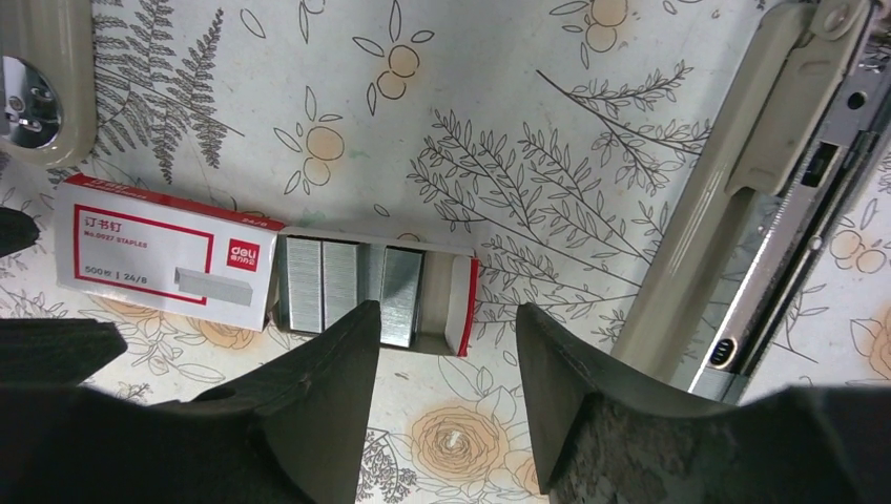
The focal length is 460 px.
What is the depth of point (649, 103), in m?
0.134
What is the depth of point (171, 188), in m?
0.160
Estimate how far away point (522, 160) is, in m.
0.144
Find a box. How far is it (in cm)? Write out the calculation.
Pixel: (156, 251)
Edge pixels: (54, 227), (270, 277)
Span in the image = sqrt((270 - 54)^2 + (277 - 227)^2) = 222 px
Physical span ≈ 6.9 cm
Distance = focal length * physical span / span in the image = 460 * 6.9 / 222 = 14.3 cm
